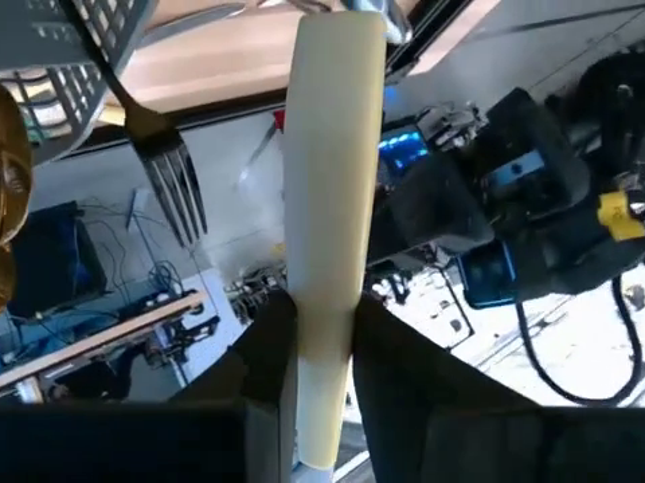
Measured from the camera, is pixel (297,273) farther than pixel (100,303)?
No
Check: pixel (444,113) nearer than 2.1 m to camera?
No
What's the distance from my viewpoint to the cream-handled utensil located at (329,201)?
I'd estimate 0.09 m.
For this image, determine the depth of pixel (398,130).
I'd estimate 3.69 m.
